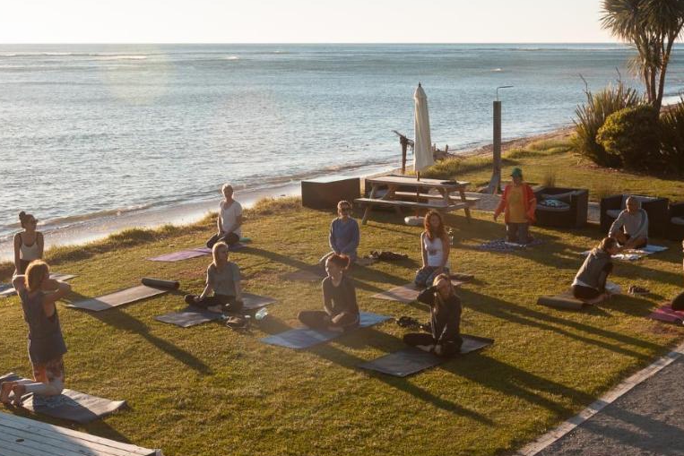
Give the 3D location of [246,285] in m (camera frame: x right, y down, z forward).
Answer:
(-1.28, 0.78, 13.38)

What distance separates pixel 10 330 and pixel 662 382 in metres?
7.20

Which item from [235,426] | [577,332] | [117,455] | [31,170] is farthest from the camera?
[31,170]

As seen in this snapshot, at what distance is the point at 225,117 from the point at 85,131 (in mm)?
11852

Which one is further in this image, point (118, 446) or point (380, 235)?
point (380, 235)

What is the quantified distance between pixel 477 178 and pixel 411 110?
144ft

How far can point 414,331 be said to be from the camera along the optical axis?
10622mm

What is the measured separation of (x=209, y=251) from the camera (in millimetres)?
15848

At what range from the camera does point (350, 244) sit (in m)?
13.2

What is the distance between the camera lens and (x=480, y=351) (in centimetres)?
1005

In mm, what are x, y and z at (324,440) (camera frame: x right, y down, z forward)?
(-139, 1685, 7838)

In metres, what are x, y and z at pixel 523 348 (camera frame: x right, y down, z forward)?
(1.88, 1.25, 10.13)

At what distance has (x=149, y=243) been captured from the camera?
17260 mm

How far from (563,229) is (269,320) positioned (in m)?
7.07

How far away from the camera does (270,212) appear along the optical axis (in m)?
20.1

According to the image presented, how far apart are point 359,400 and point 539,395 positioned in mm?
1617

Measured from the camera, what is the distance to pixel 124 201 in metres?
29.1

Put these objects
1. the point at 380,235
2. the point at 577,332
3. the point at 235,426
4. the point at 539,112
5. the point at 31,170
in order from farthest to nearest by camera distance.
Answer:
1. the point at 539,112
2. the point at 31,170
3. the point at 380,235
4. the point at 577,332
5. the point at 235,426

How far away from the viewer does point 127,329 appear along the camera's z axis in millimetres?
11218

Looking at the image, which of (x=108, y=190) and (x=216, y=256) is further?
(x=108, y=190)

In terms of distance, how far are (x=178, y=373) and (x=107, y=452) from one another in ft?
12.3

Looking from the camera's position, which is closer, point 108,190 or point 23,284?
point 23,284

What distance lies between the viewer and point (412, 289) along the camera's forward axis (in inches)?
498
